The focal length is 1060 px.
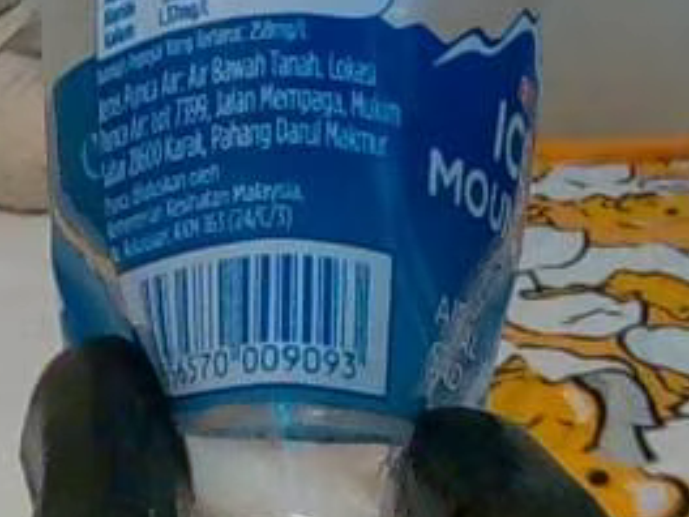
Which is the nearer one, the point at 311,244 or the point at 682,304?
the point at 311,244

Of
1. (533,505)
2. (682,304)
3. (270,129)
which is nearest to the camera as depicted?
(533,505)

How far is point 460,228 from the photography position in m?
0.107

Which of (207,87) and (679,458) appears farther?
(679,458)

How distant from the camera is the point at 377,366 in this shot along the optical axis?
0.102 m

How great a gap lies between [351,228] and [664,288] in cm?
72.1

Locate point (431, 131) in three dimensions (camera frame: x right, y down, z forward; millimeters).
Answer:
(8, -12, 105)

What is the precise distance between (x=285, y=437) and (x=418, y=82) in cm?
3.6

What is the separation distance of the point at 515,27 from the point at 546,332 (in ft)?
1.951

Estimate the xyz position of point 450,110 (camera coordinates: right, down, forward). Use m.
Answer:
(0.010, -0.014, 0.106)

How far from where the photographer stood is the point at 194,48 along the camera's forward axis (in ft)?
0.334

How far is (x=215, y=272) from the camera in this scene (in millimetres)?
100

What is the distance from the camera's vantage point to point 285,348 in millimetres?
100

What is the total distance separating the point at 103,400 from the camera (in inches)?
3.49

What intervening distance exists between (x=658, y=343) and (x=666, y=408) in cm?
10.4

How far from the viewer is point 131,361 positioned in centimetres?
9.8

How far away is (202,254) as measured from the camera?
10.0cm

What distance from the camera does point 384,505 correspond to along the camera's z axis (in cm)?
10.2

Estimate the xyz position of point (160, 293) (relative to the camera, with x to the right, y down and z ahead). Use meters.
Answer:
(-0.018, 0.003, 0.101)

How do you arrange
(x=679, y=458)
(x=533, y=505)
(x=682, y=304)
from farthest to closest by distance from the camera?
(x=682, y=304)
(x=679, y=458)
(x=533, y=505)

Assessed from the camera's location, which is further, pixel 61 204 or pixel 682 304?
pixel 682 304
